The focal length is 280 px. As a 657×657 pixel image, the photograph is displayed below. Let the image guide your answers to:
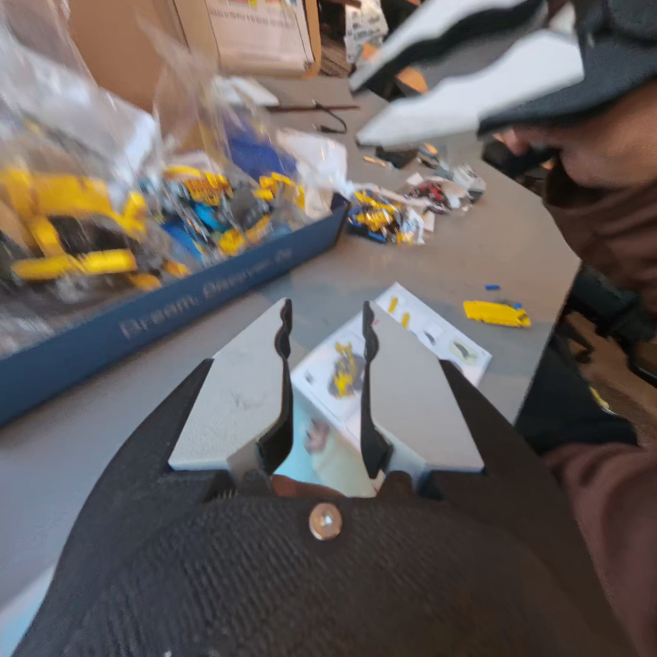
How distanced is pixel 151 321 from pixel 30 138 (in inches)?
4.56

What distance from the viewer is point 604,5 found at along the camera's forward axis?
11.4 centimetres

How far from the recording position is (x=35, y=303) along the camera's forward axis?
0.508 feet

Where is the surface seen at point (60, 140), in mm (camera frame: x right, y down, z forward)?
(-205, -144, 211)

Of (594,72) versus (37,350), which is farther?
(37,350)

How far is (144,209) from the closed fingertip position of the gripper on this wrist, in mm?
151

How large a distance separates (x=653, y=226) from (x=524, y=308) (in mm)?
173

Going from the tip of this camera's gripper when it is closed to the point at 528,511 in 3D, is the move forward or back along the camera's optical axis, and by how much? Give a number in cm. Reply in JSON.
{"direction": "back", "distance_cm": 9.7}

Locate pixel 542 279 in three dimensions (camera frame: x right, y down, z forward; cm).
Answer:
(33.1, -7.6, 42.6)

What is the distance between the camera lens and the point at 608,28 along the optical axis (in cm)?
11.6

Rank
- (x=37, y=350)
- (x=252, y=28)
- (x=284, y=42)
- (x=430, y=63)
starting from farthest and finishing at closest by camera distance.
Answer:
(x=284, y=42)
(x=252, y=28)
(x=430, y=63)
(x=37, y=350)

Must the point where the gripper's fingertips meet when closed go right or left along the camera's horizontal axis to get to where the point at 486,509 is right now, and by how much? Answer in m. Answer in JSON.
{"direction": "right", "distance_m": 0.032}

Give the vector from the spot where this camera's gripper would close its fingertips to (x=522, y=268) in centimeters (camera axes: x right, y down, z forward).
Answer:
(30.1, -7.8, 27.6)

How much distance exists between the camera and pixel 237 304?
9.74 inches

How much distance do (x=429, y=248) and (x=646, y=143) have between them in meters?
0.241

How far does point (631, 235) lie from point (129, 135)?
0.414 meters

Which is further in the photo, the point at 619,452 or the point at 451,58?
the point at 619,452

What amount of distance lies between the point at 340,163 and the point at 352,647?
0.786 ft

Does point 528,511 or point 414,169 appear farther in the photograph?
point 414,169

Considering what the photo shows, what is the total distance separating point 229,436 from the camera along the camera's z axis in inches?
2.70

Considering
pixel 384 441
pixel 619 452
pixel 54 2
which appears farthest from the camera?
pixel 619 452

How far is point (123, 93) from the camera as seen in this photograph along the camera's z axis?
0.916 feet

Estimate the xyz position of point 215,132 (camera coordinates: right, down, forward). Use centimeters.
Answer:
(-10.0, -17.4, 24.5)

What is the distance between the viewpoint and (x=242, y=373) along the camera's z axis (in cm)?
8.7

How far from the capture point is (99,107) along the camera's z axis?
21.2 centimetres

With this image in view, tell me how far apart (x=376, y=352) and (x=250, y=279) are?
0.579 ft

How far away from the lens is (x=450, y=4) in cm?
13.8
